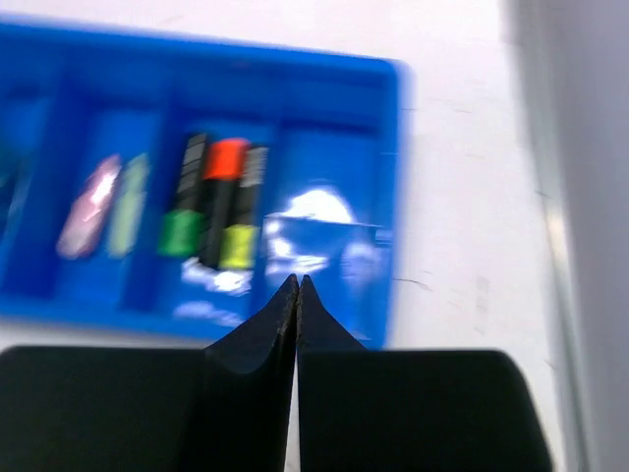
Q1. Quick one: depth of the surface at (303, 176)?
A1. ~33.0 cm

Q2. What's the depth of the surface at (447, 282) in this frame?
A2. ~31.8 cm

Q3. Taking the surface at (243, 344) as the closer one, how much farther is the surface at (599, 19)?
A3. ~24.6 cm

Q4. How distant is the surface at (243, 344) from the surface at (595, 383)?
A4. ~36.3 cm

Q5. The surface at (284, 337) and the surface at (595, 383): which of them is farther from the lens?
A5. The surface at (595, 383)

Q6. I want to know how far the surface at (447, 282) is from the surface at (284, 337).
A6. ~25.7 cm

